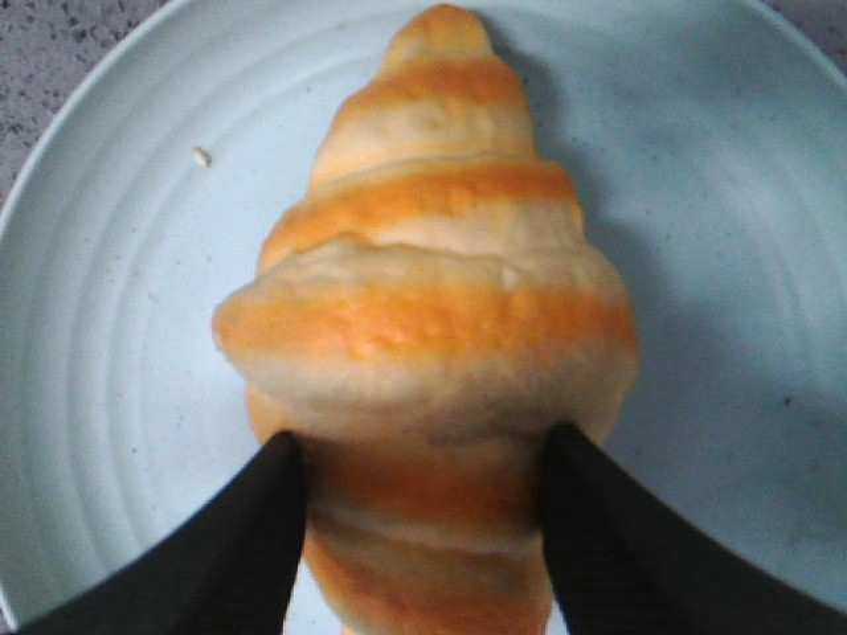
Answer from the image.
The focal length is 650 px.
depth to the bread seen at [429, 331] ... 4.1 in
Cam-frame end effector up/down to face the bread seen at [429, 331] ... up
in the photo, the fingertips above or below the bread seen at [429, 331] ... below
